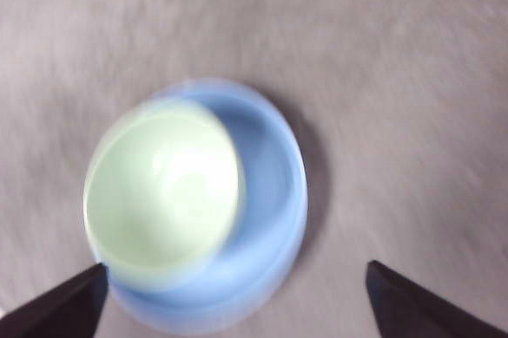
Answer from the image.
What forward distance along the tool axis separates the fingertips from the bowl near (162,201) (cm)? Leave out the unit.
20.4
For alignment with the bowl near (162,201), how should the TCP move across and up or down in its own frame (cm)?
6.5 left; 6.7 down
